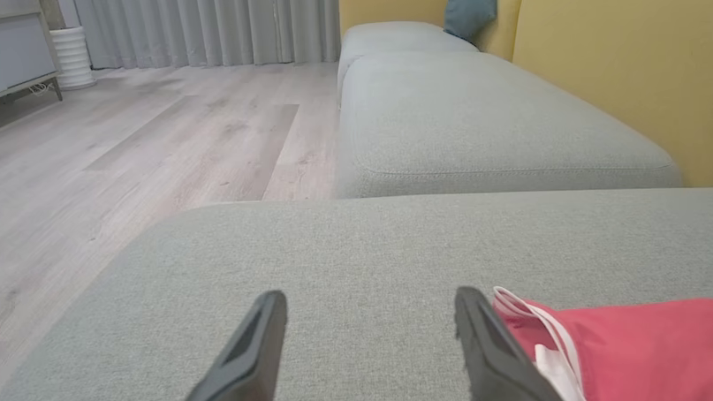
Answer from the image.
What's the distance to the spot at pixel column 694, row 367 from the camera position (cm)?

20.9 centimeters

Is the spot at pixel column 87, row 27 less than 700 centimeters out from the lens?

yes

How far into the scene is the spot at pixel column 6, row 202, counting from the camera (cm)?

144.0 centimeters

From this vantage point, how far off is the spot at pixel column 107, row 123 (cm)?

228.2 centimeters

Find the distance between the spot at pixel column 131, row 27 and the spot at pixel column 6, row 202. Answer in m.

2.685 meters

